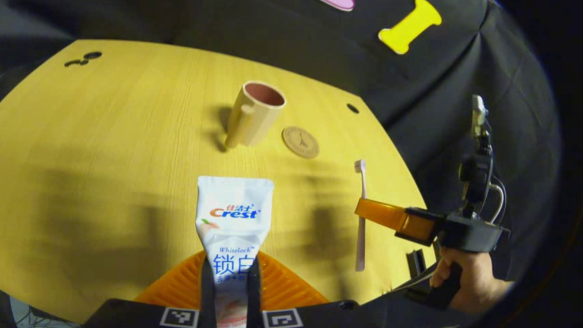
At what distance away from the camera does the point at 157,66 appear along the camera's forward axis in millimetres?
402

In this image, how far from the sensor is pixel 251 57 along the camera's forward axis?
60.4cm

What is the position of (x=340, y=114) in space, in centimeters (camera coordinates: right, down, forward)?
(16.0, -17.3, 66.5)

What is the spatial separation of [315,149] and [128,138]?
1.220 feet

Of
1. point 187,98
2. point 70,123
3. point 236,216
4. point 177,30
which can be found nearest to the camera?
point 236,216

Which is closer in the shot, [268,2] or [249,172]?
[249,172]

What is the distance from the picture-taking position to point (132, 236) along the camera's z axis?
0.19 m

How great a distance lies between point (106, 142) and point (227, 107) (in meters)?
0.26

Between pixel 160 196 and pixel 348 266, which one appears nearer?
pixel 160 196

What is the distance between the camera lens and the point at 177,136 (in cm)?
31.6

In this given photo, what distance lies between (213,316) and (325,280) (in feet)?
0.91

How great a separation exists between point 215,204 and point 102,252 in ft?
0.62

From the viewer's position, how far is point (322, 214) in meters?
0.37

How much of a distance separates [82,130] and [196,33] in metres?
0.45

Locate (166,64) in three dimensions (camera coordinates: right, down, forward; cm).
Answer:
(-29.5, -28.9, 42.2)

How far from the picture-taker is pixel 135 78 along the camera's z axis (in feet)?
1.12

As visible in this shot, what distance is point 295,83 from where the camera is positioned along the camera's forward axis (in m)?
0.66

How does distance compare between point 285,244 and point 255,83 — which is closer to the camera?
point 285,244

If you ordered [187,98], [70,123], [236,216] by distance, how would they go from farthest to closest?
[187,98], [70,123], [236,216]

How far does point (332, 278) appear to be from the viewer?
30.2 cm

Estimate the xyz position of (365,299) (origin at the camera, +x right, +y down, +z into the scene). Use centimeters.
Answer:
(15.5, 27.0, 30.4)

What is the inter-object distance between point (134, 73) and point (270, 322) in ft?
1.74

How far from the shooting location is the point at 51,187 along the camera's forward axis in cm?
15.0
